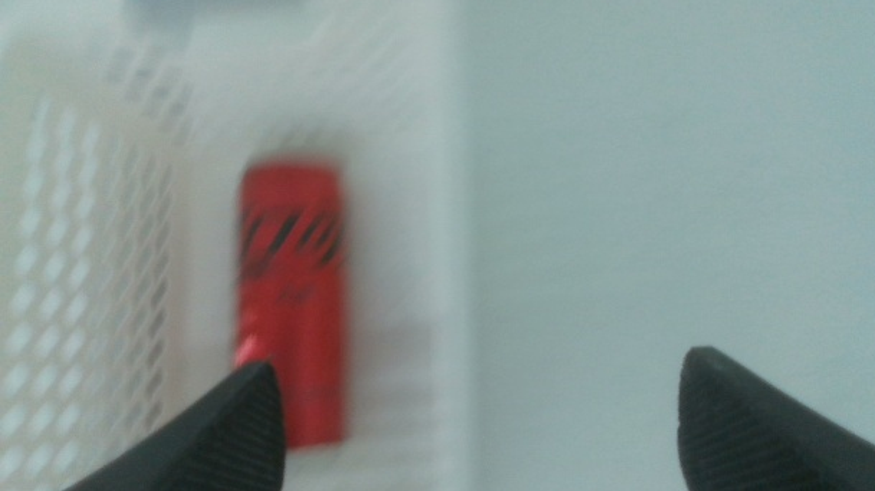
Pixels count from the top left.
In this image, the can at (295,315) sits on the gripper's left.
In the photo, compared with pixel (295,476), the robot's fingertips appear higher.
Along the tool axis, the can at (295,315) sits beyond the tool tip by 154 millimetres.
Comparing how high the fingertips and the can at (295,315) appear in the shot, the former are lower.
